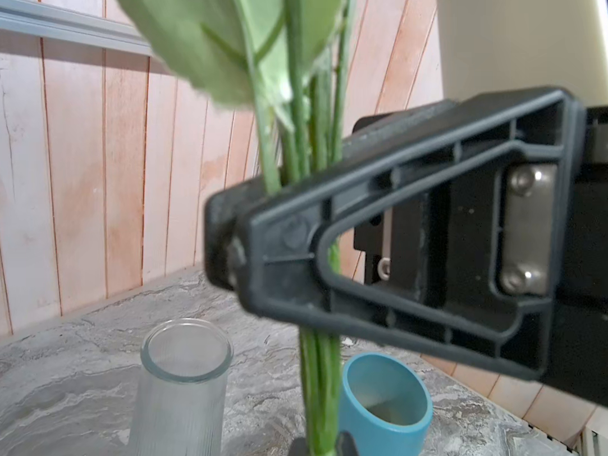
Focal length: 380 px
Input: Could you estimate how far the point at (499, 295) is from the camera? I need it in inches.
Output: 3.4 in
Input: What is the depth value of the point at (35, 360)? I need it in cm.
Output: 49.3 cm
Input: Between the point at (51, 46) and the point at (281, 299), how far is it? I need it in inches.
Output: 21.9 in
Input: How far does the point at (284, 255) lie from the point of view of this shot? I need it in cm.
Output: 6.2 cm
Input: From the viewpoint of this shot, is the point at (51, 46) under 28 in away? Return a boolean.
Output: true
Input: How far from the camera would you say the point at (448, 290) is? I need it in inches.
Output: 3.7 in
